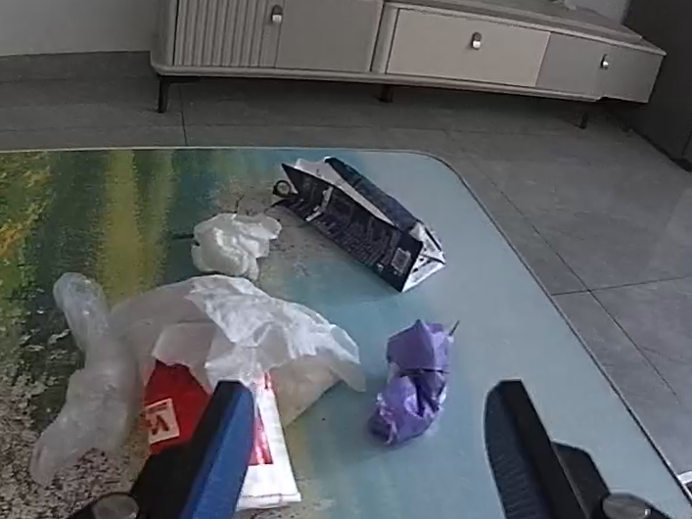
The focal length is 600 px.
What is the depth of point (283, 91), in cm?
186.3
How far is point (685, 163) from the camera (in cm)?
204.0
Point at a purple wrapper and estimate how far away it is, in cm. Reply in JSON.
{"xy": [414, 380], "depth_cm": 29.8}
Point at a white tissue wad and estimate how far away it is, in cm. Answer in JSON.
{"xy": [232, 241], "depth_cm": 35.6}
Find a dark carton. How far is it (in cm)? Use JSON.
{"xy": [364, 223], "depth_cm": 40.5}
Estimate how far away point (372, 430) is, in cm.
29.1
